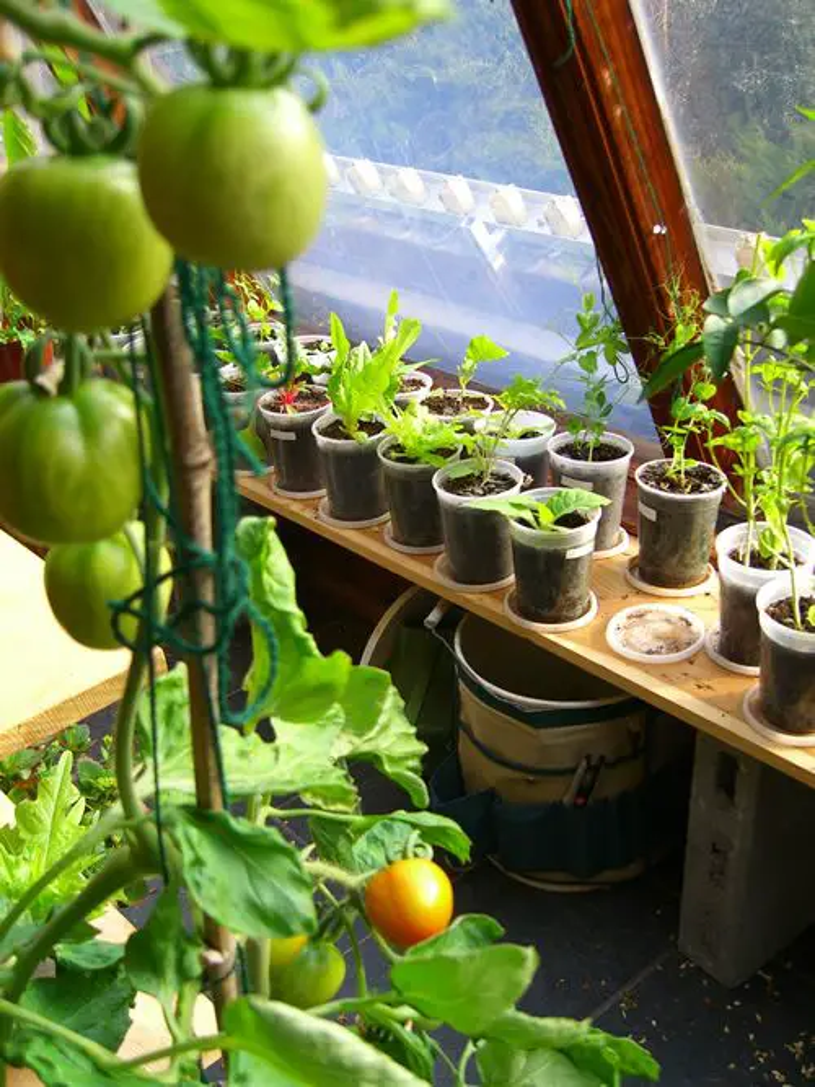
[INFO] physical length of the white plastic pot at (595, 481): 11.0 cm.
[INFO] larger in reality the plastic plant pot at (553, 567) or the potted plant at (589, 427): The potted plant.
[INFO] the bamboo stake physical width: 1.2 cm.
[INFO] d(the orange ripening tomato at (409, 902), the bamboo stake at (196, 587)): 23.0 cm.
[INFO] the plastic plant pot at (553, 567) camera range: 141.7 cm.
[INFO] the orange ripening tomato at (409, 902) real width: 4.4 cm.
